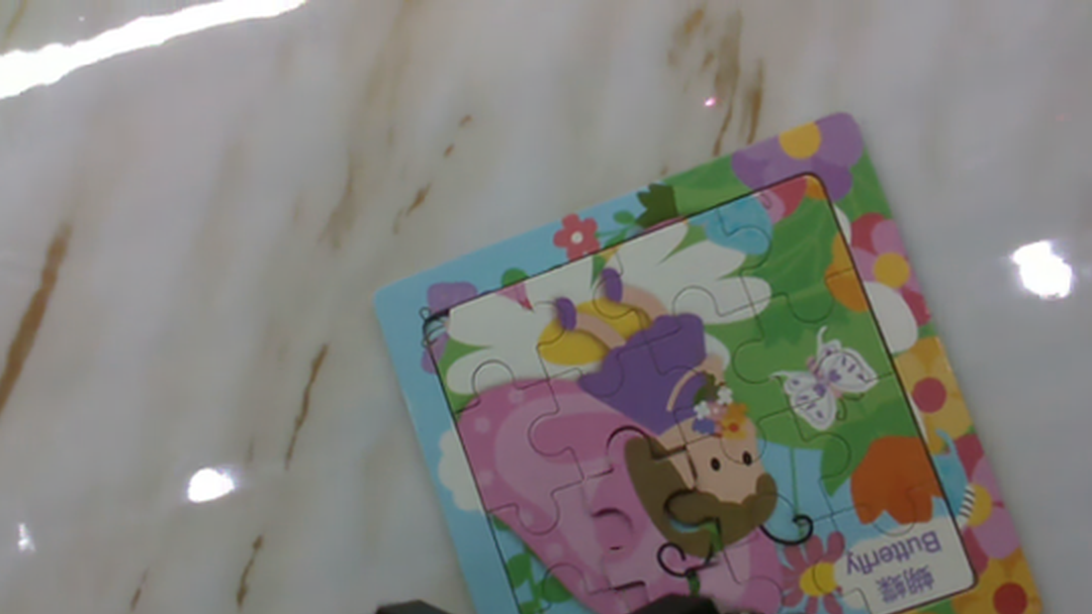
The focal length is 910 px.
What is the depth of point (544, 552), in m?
0.262
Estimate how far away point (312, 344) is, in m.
0.278
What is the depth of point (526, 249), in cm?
26.7
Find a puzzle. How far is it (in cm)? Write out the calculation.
Pixel: (686, 400)
Edges: (459, 547), (945, 363)
Apparent size = √((945 - 459)² + (547 - 363)²) = 520 px
Physical size ≈ 14.6 cm
Depth = focal length × physical size / apparent size = 910 × 14.6 / 520 = 25.6 cm
